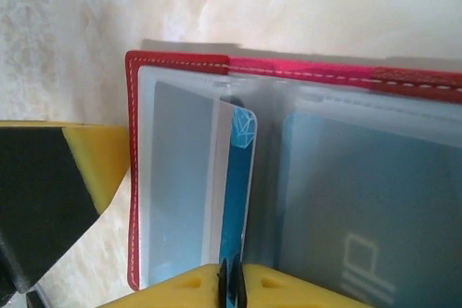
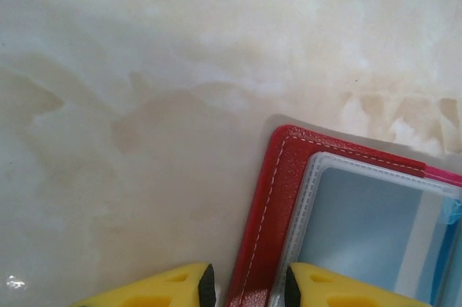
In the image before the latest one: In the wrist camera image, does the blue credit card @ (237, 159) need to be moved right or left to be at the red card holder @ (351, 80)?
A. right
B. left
A

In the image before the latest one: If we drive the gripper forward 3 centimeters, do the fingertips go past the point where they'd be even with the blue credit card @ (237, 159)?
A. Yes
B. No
A

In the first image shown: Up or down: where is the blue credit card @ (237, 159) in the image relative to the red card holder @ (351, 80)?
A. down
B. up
A

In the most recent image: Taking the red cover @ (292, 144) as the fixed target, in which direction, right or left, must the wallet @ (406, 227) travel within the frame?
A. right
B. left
B

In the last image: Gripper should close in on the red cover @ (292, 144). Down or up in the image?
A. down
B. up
B

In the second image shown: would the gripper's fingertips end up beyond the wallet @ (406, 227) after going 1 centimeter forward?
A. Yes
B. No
B

